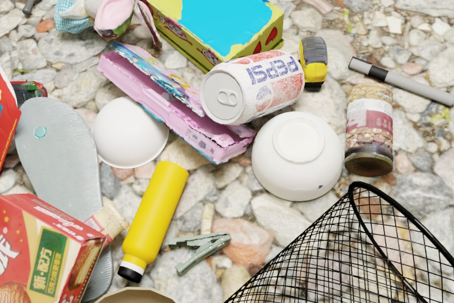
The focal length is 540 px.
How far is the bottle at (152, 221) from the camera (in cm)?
65.1
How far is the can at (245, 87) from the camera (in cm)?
67.8
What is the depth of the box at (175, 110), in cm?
71.9
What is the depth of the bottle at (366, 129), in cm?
67.0
